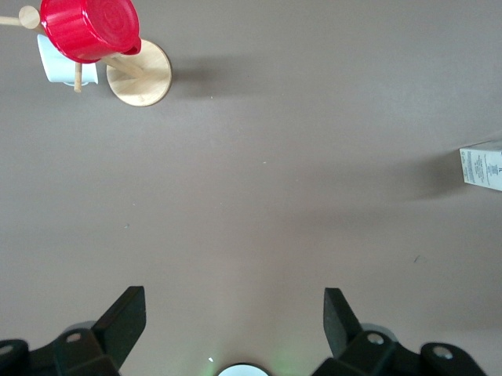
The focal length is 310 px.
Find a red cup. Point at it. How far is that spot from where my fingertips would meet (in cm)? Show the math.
Where the fingertips would meet: pixel (234, 306), depth ≈ 16.4 cm
Red cup: pixel (89, 30), depth ≈ 30.6 cm
Ahead = object depth - fingertip depth = 30.6 - 16.4 = 14.2 cm
Right of the fingertips ≈ -15.6 cm
Down from the fingertips ≈ -22.6 cm
Total distance = √(ahead² + right² + down²) = √(14.2² + (-15.6)² + (-22.6)²) = 30.9 cm
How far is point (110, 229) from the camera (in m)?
0.656
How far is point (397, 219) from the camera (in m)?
0.635
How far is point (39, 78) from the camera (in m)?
0.600
